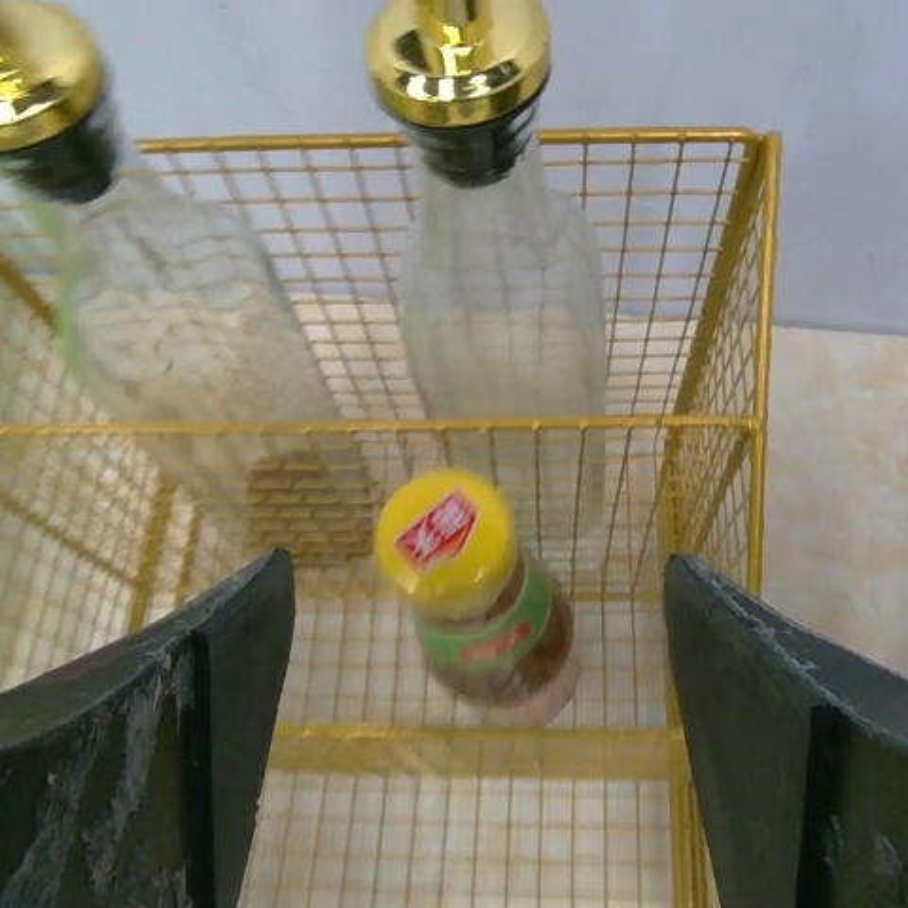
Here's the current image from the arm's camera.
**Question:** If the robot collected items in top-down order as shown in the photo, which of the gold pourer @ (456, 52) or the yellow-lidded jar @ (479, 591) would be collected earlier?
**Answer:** the gold pourer

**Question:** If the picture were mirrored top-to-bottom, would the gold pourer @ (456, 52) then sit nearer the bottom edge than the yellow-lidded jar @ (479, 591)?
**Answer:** yes

